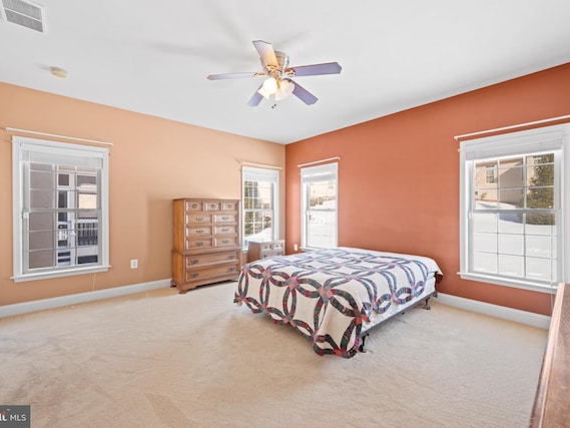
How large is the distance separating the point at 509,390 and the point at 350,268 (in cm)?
150

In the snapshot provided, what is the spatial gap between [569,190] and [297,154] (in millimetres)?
4002

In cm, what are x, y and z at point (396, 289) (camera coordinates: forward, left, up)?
(272, -111, -75)

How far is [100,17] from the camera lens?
2.06 metres

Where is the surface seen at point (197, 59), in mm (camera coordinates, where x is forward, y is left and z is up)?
(2630, 850, 1501)

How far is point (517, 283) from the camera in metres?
3.00

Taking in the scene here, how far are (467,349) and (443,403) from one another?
874 millimetres

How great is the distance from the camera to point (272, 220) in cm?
571

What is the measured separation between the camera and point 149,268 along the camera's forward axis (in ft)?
13.5

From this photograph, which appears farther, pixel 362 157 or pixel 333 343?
pixel 362 157

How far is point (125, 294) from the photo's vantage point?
3.86 metres

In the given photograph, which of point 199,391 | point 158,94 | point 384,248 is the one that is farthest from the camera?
point 384,248

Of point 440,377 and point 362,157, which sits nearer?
point 440,377

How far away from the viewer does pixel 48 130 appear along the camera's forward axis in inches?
131

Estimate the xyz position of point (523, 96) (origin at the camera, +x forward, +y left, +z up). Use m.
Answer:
(2.95, -2.56, 1.26)

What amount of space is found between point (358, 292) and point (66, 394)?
2.22 metres

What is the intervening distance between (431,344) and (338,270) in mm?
1050

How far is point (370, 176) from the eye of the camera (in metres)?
4.36

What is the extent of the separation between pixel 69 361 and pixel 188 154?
3.19 metres

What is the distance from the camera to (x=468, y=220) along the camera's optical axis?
3.37 meters

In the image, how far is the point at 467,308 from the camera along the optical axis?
3.33m

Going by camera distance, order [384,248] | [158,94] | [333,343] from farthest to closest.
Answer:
1. [384,248]
2. [158,94]
3. [333,343]

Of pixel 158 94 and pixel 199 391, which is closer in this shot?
pixel 199 391
